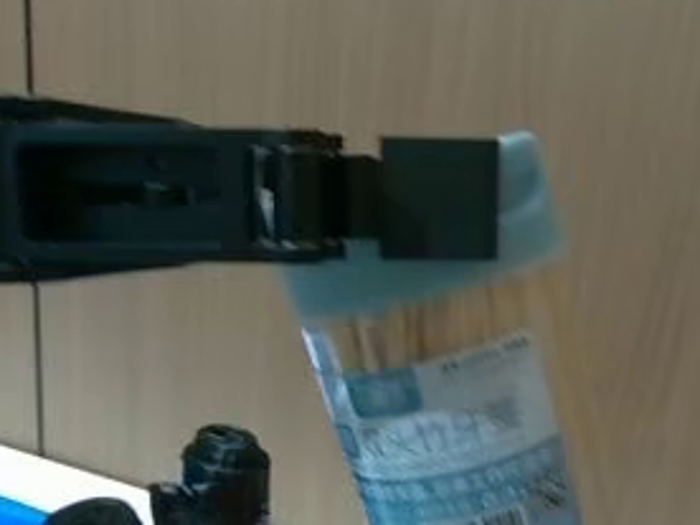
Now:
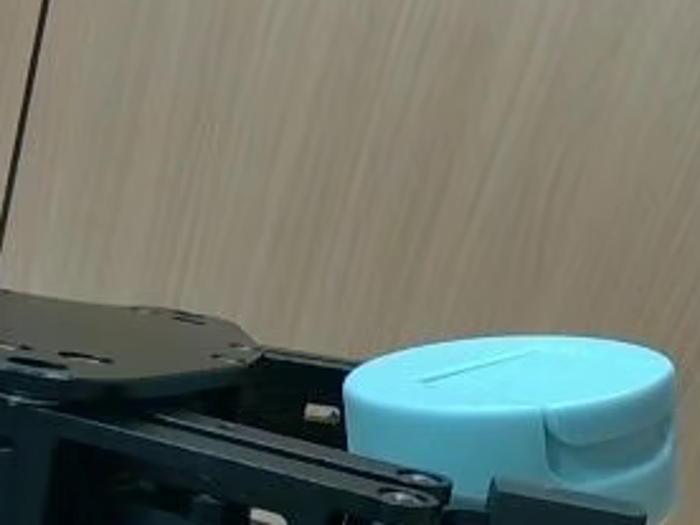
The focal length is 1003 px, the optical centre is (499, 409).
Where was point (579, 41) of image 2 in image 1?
out of view
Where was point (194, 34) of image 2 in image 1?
out of view
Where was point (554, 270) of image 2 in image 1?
[542, 135]
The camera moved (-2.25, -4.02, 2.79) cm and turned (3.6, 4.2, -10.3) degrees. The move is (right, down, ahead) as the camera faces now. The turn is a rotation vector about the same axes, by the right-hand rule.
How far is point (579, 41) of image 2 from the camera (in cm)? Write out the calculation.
Match in image 1: out of view, so can't triangulate
Estimated depth ~ 51.7 cm
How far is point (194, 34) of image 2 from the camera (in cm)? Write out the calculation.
Match in image 1: out of view, so can't triangulate
Estimated depth ~ 57.6 cm
